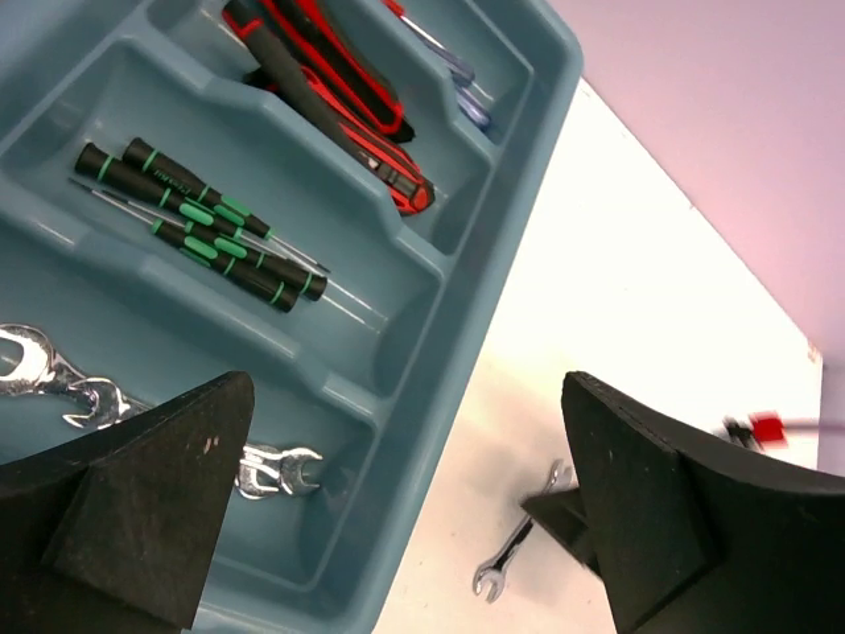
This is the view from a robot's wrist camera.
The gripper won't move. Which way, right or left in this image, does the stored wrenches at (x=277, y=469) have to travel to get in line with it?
right
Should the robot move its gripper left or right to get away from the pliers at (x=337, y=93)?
right
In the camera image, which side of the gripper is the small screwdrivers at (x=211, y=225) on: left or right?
left
